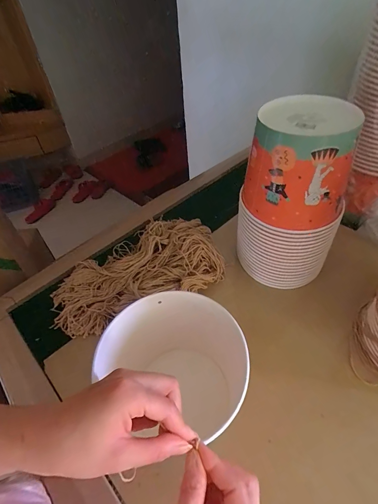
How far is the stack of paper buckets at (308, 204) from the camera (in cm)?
44.1
